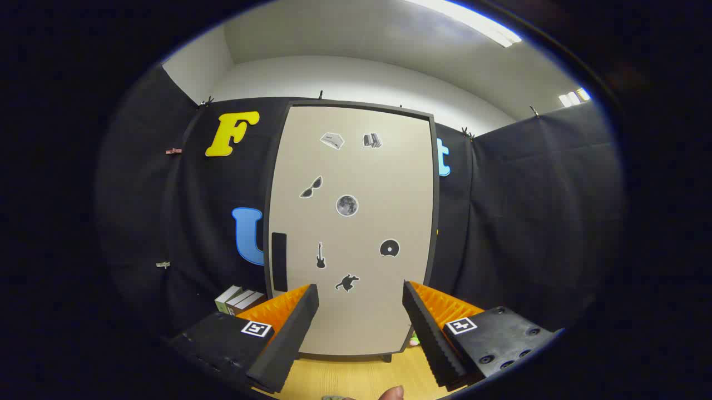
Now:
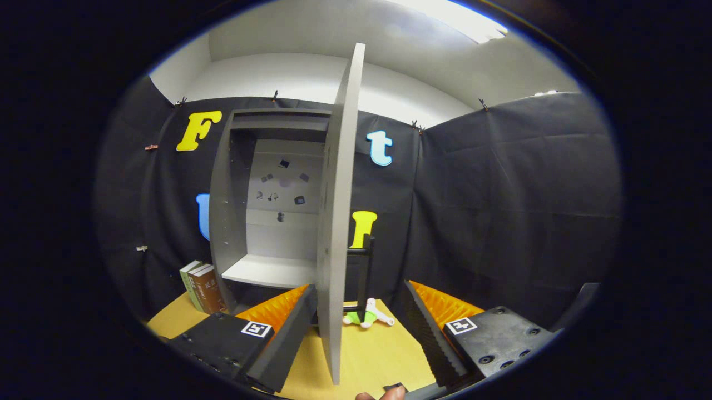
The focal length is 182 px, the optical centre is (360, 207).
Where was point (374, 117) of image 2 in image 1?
hidden
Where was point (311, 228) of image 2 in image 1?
hidden
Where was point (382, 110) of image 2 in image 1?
hidden
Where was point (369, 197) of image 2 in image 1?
hidden
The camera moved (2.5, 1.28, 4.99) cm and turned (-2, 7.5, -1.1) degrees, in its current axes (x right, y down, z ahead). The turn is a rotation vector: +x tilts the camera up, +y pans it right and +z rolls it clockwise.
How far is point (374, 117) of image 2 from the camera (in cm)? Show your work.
In image 1: hidden, so can't triangulate
Depth ~ 111.9 cm
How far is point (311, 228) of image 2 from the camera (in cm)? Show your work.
In image 1: hidden, so can't triangulate
Depth ~ 74.7 cm
